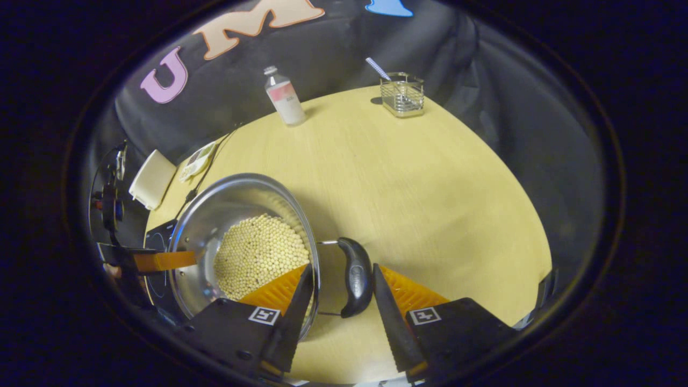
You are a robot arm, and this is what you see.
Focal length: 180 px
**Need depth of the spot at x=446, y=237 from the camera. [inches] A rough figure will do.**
7

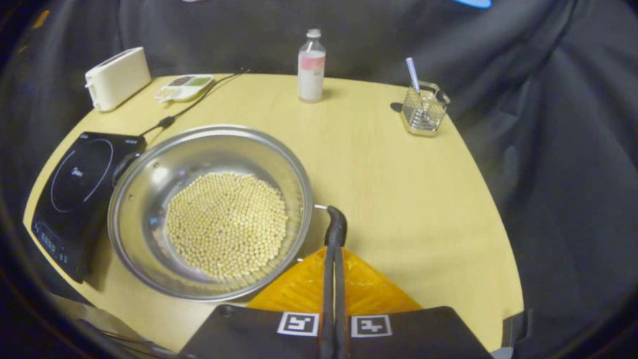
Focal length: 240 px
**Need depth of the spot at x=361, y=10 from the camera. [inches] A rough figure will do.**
18

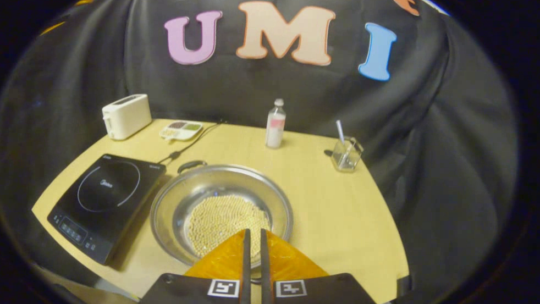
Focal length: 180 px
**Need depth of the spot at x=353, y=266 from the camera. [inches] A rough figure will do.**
10

